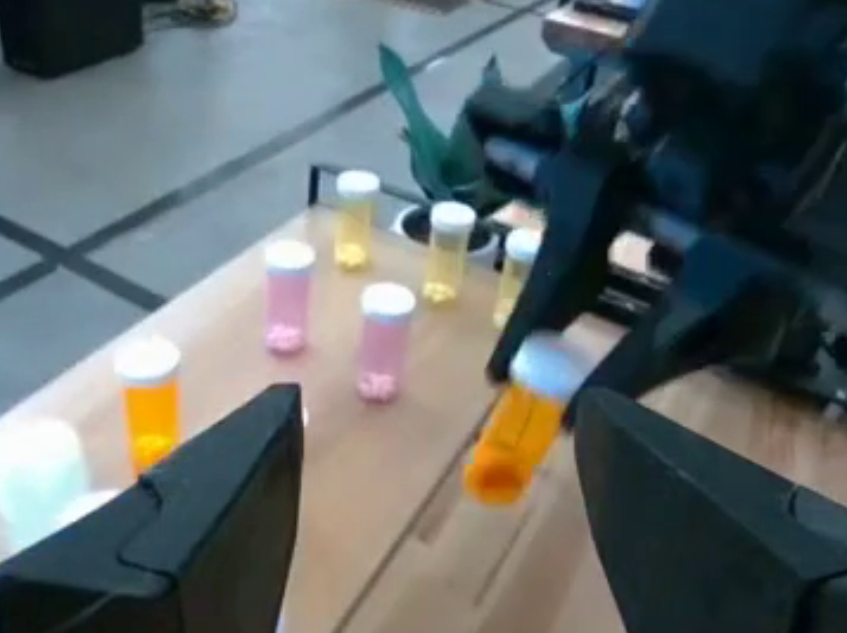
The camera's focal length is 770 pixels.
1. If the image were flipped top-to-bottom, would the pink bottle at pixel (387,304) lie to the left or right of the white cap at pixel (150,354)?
right
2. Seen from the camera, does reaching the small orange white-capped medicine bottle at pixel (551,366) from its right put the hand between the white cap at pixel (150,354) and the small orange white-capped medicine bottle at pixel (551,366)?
no
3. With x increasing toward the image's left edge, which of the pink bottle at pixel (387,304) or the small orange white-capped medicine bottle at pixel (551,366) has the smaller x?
the small orange white-capped medicine bottle
